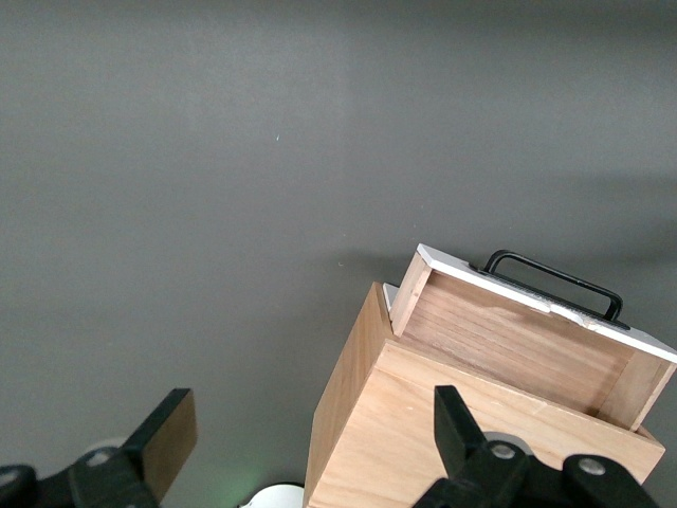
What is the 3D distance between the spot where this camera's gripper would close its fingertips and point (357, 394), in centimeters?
30.5

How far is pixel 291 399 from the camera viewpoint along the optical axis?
26.94 inches

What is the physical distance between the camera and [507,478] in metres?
0.095

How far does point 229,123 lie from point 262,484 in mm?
615

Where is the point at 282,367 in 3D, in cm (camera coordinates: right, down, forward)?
(-9.6, 17.8, 66.9)

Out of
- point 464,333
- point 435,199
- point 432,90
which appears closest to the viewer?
point 464,333

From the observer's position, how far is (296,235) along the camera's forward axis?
0.613 metres

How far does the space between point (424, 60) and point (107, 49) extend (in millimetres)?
430

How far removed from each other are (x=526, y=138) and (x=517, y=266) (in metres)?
0.187

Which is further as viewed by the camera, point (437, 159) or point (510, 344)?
point (437, 159)

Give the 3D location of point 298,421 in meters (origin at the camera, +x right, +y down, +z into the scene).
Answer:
(-0.073, 0.278, 0.696)

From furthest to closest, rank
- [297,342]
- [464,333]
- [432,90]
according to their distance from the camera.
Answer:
[297,342]
[432,90]
[464,333]

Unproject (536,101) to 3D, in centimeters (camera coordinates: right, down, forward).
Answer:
(26.8, -21.6, 55.9)

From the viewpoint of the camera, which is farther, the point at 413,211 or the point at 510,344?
the point at 413,211

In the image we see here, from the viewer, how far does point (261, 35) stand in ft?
1.786

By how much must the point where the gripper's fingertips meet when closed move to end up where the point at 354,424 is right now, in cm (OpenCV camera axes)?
(2.5, 12.1, 28.7)

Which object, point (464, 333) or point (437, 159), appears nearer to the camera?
point (464, 333)

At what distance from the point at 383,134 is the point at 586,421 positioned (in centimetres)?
43.0

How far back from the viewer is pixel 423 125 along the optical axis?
1.870 feet

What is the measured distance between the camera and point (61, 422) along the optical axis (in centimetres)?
70.4

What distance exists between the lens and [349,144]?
57.8cm

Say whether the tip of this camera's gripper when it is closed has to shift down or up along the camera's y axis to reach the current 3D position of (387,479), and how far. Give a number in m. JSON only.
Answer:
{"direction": "down", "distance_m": 0.193}

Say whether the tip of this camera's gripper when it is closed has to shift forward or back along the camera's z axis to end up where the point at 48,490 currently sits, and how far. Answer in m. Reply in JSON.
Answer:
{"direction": "back", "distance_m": 0.062}

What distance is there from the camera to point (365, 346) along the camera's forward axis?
0.507 metres

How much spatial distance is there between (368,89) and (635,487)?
54.8cm

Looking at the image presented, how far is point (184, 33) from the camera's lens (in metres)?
0.545

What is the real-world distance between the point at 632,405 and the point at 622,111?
0.390 metres
